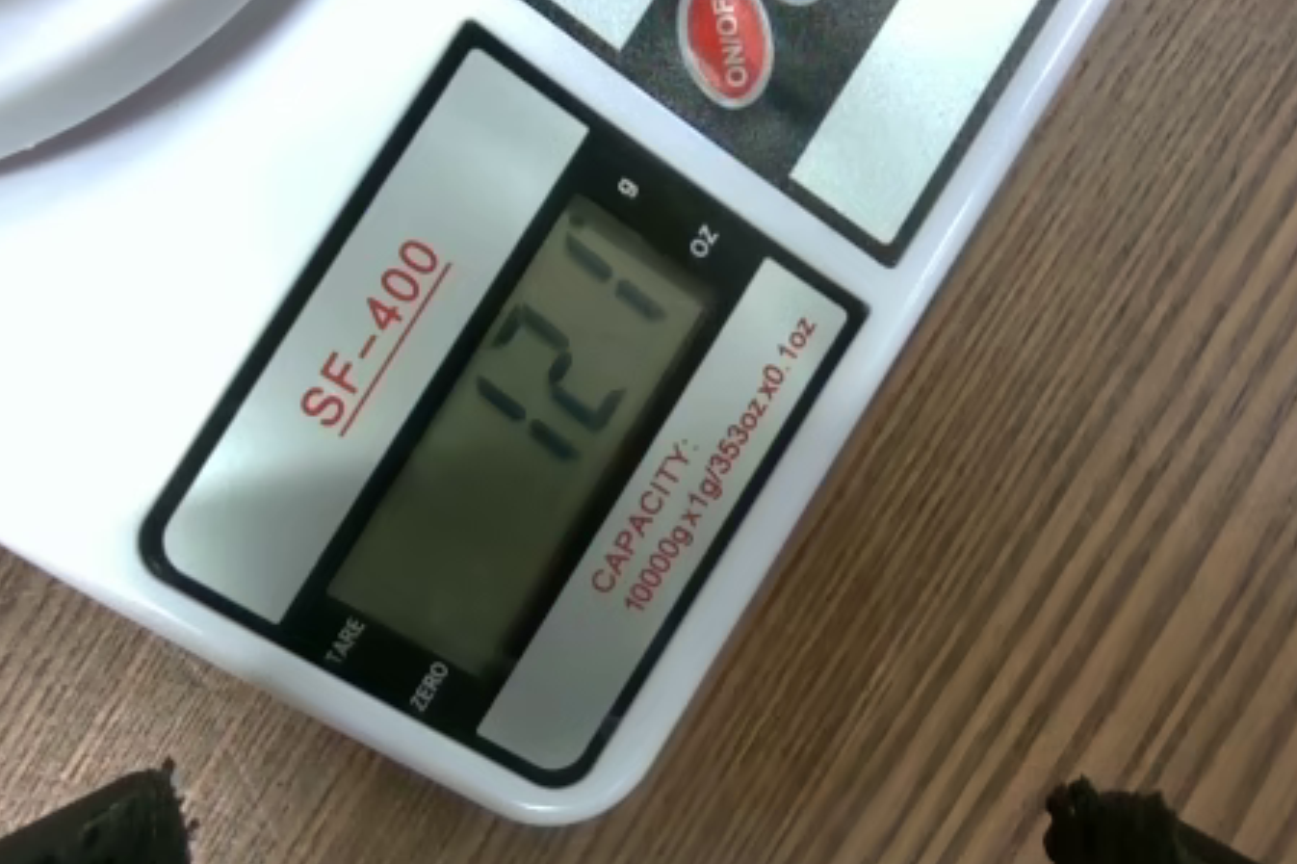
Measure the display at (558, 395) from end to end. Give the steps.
Actual span ≈ 5.1 cm
Edge pixels: (408, 637), (649, 250)
Span in pixels = √((649 - 408)² + (637 - 250)²) = 456 px
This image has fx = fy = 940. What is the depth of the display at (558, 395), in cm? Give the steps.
Distance from the camera = focal length · actual span / span in pixels = 940 · 5.1 / 456 = 10.5 cm
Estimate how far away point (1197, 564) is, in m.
0.134
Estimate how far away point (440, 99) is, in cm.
10.0
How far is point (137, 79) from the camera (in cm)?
9.0
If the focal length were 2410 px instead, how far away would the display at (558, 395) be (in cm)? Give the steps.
Distance from the camera = focal length · actual span / span in pixels = 2410 · 5.1 / 456 = 27.0 cm
